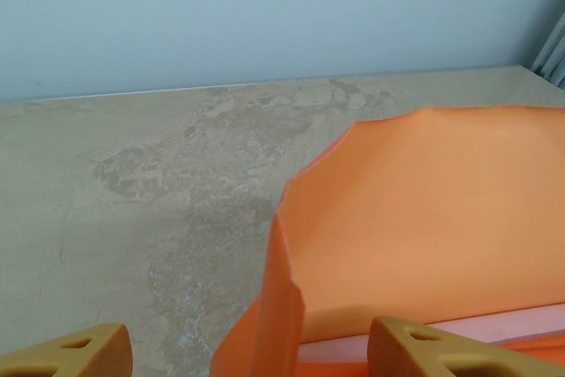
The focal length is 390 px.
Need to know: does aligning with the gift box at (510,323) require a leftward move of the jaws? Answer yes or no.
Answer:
no
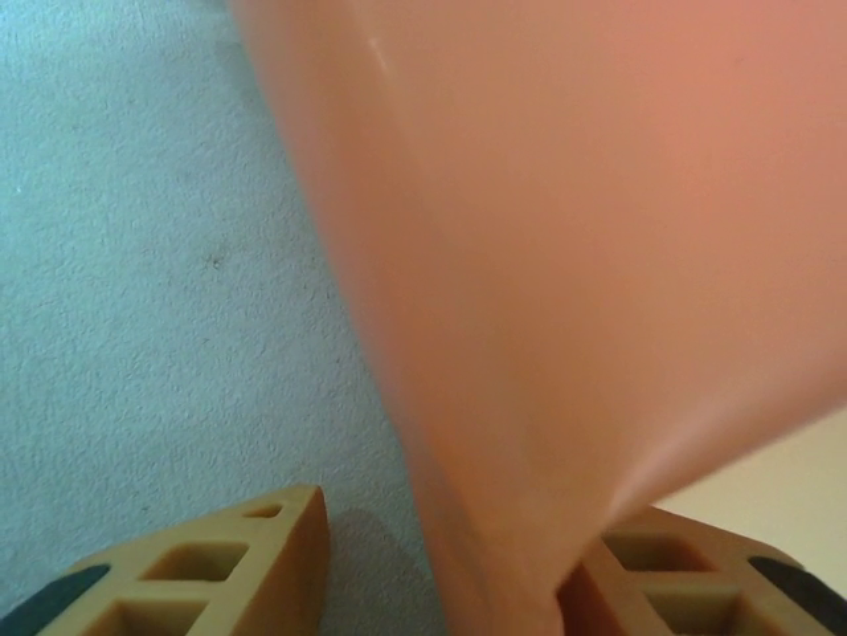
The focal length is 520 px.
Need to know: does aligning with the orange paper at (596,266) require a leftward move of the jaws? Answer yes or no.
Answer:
no
